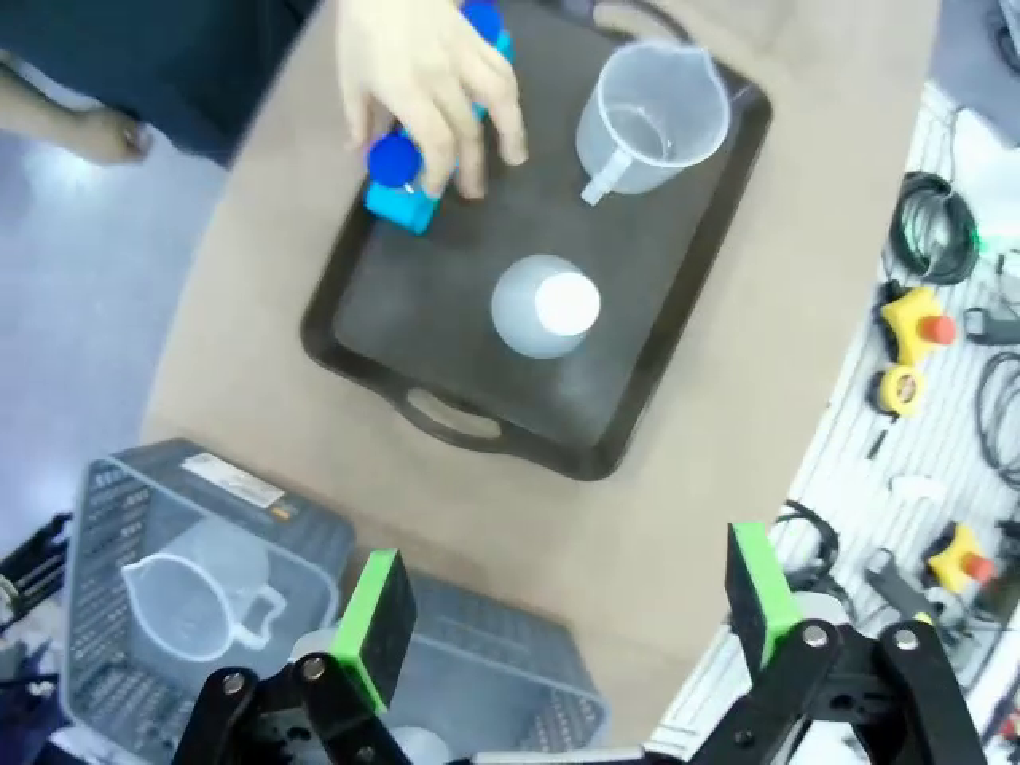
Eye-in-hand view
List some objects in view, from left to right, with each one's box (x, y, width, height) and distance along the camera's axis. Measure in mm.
1. gray plastic crate: [61, 440, 293, 325], 452 mm
2. clear plastic beaker: [121, 518, 166, 143], 454 mm
3. black plastic tray: [301, 0, 470, 480], 473 mm
4. blue bottle: [365, 0, 150, 234], 351 mm
5. gray plastic crate: [386, 572, 223, 185], 516 mm
6. white plastic bottle: [491, 255, 110, 104], 341 mm
7. clear plastic beaker: [575, 41, 157, 165], 452 mm
8. black cable coil: [776, 499, 83, 124], 659 mm
9. yellow tape measure: [877, 365, 49, 51], 619 mm
10. black cable coil: [889, 172, 90, 113], 621 mm
11. black cable coil: [975, 351, 45, 140], 667 mm

